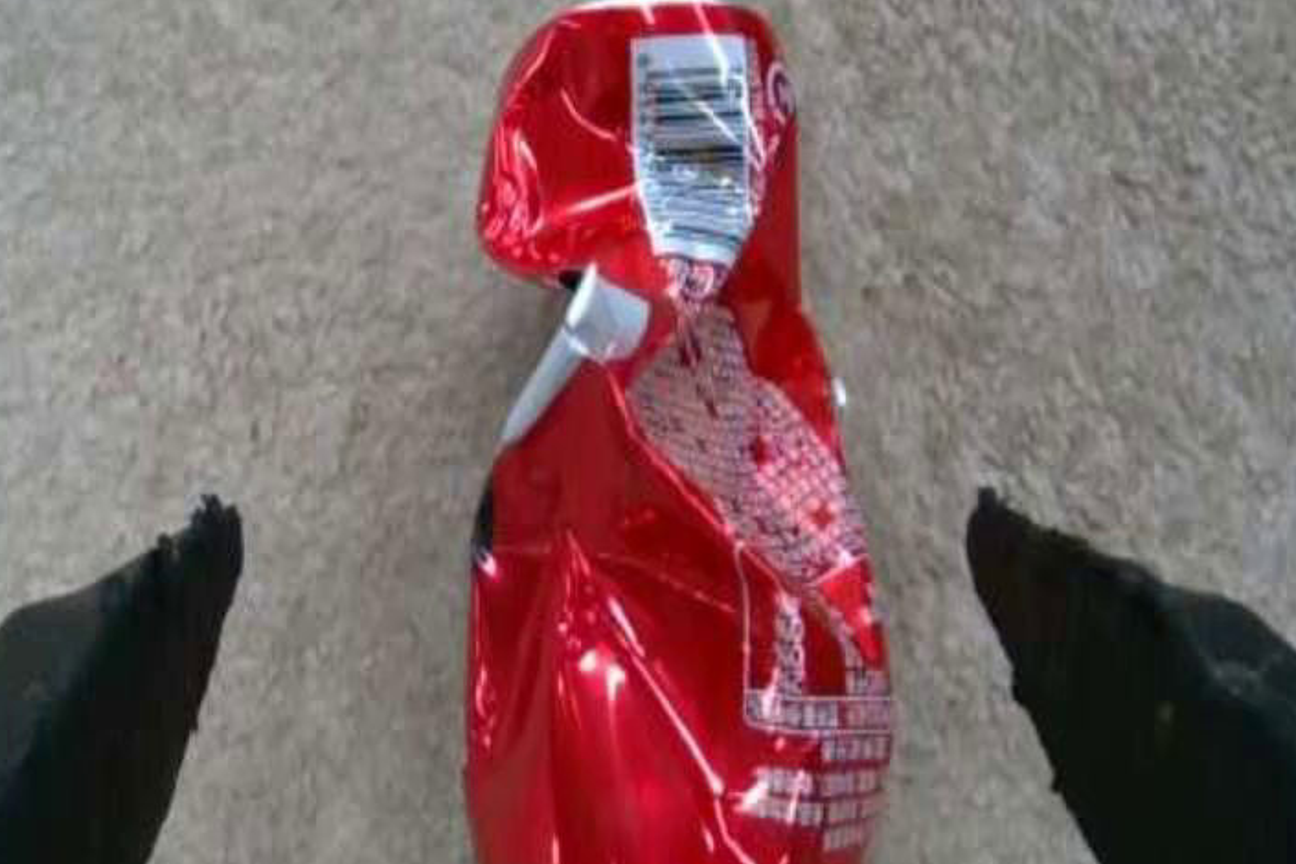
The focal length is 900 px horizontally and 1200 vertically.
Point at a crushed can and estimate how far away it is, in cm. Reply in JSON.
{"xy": [666, 521], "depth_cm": 12.3}
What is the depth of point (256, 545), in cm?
18.1
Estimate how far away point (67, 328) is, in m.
0.192
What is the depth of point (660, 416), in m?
0.128
